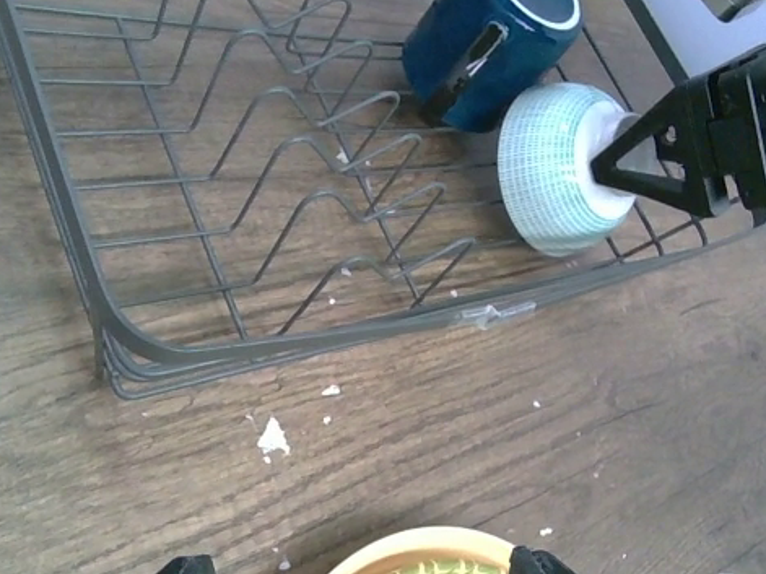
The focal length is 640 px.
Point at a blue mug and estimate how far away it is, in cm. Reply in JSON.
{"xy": [500, 26], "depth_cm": 36.0}
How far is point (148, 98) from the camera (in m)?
0.346
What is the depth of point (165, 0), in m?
0.375
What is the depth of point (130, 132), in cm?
33.0
